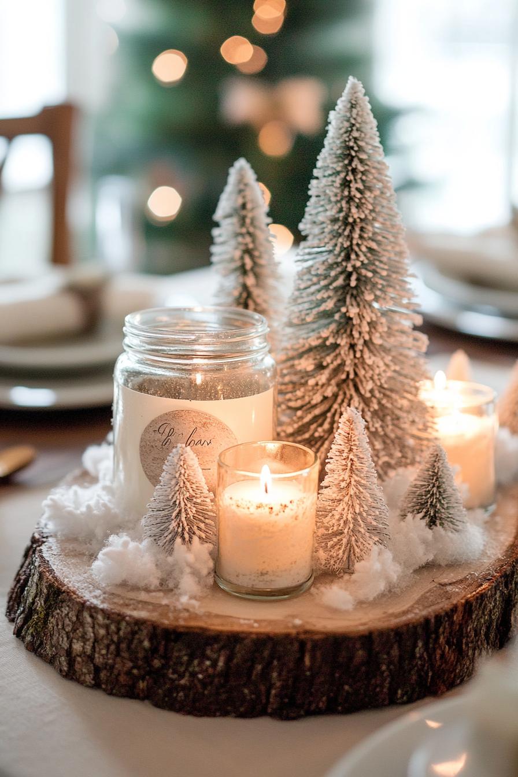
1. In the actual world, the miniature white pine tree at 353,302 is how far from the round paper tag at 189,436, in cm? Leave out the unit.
12.9
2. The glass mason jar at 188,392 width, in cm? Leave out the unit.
9.1
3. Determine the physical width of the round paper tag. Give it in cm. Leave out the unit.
5.1
